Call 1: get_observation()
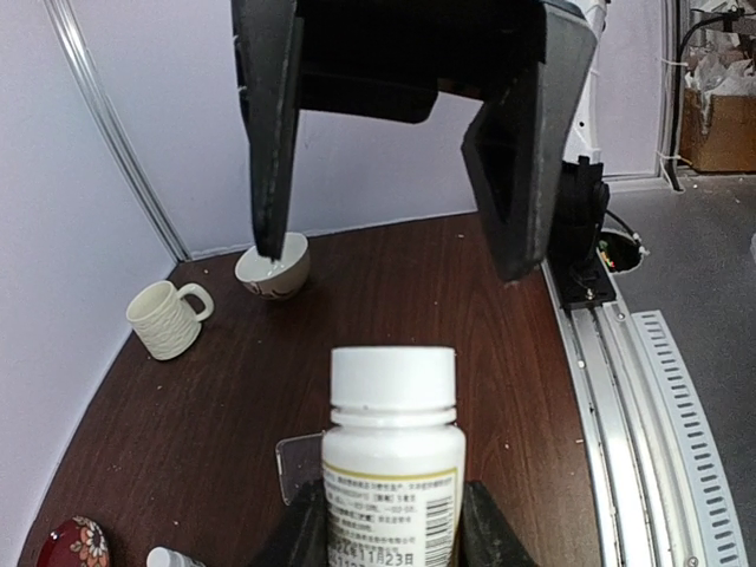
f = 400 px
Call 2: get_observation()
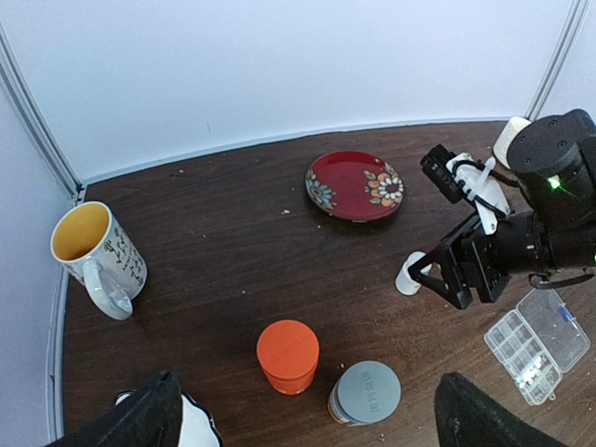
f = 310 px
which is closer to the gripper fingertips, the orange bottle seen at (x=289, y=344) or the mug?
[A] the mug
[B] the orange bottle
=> B
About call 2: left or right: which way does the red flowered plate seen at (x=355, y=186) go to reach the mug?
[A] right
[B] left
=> B
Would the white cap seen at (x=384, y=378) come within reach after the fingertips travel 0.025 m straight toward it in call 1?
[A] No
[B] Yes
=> A
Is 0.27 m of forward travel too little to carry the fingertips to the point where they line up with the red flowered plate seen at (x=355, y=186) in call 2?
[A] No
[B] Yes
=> B
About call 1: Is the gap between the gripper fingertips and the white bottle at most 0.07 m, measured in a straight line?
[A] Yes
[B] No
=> A
